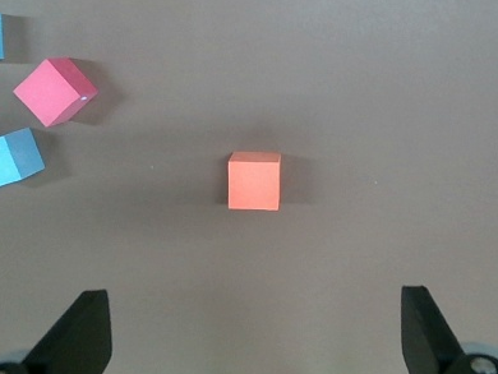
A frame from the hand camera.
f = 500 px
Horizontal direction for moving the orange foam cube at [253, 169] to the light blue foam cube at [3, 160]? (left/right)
left
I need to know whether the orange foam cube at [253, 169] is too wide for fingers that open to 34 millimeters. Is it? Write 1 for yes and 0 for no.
1
